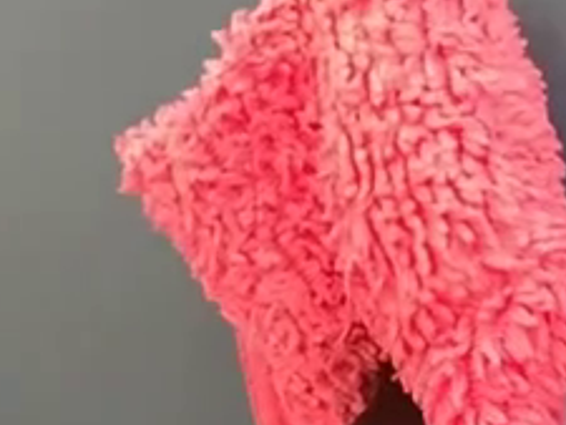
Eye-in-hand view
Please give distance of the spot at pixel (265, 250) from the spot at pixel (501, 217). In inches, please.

I get 1.3 inches.

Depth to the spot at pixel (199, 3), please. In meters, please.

0.129 meters, roughly.

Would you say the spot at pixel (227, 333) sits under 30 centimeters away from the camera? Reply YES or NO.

YES

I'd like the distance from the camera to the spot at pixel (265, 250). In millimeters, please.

107 millimeters from the camera.

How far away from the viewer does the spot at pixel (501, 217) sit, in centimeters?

8.6 centimeters from the camera.

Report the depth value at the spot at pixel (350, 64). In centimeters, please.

Looks like 9.4 centimeters.

